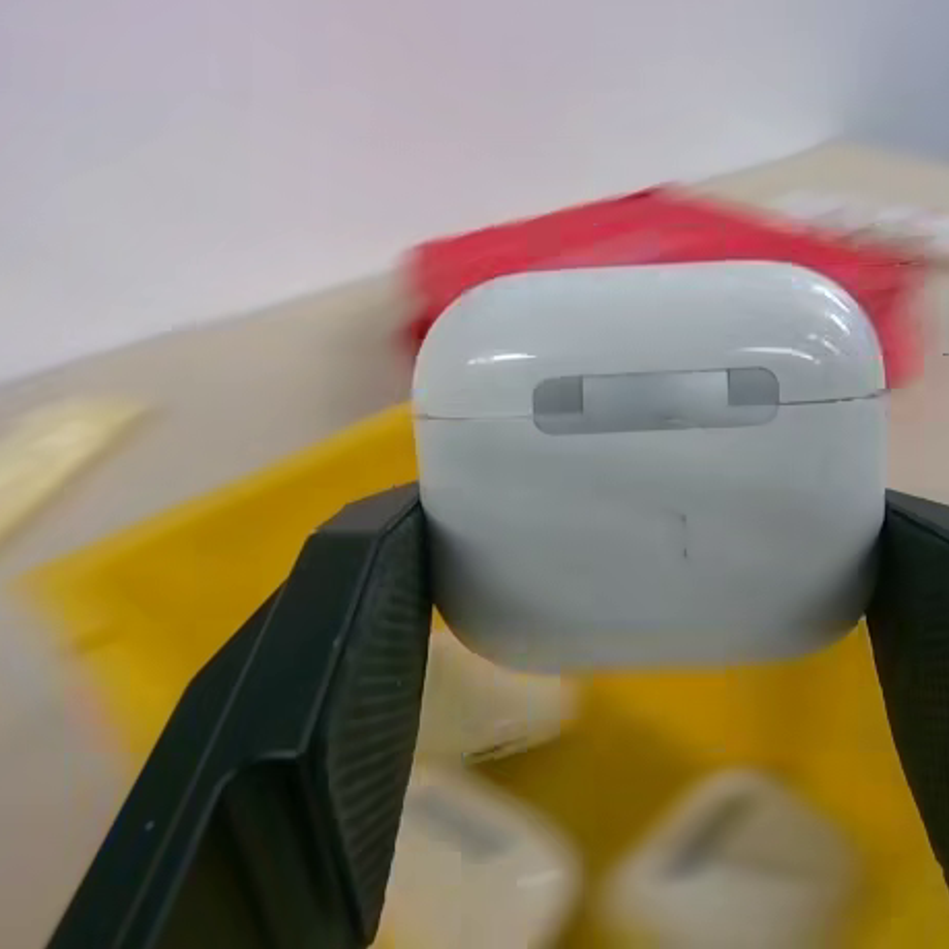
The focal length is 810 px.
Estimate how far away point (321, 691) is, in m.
0.061
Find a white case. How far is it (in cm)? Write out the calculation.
Location: (650, 439)
Endpoints: (420, 475), (883, 457)
Size in the image = √((883 - 420)² + (475 - 457)²) = 463 px
Actual size ≈ 5.0 cm
Distance from the camera = focal length · actual size / size in the image = 810 · 5.0 / 463 = 8.7 cm
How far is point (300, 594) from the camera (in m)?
0.072
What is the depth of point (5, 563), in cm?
31.4
